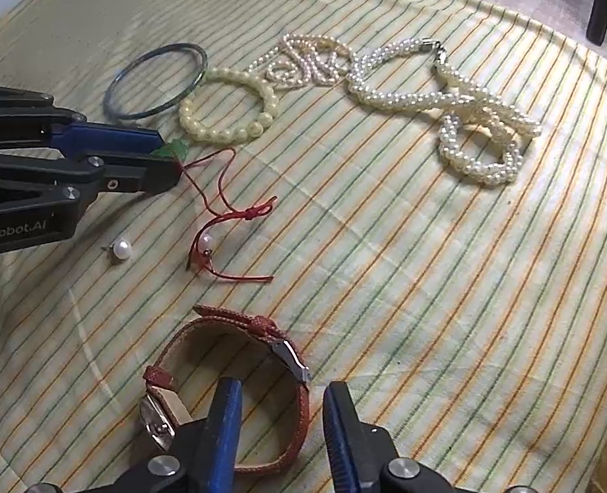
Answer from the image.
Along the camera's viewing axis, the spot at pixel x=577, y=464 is 4.5 inches out.
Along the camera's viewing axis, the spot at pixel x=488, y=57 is 8.5 inches out.
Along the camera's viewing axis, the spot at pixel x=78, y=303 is 6.5 inches out.
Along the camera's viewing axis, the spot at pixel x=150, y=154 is 7.1 inches out.
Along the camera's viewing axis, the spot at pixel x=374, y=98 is 7.7 inches out.
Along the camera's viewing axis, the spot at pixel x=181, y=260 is 6.7 inches out.
